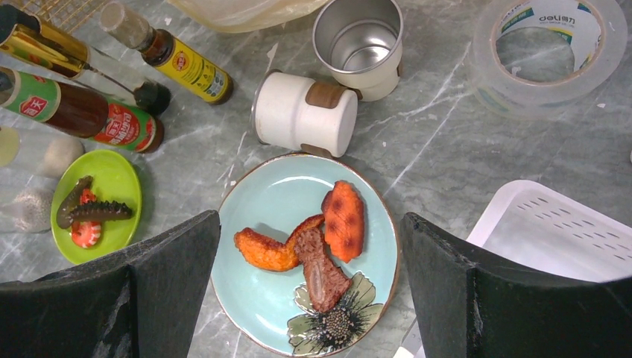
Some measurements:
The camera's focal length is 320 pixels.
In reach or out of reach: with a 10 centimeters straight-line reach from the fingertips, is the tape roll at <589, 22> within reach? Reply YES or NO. NO
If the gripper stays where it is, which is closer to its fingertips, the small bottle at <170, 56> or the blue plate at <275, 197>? The blue plate
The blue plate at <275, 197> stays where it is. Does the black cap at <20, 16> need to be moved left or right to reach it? Right
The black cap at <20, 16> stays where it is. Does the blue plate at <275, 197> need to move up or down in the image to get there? Up
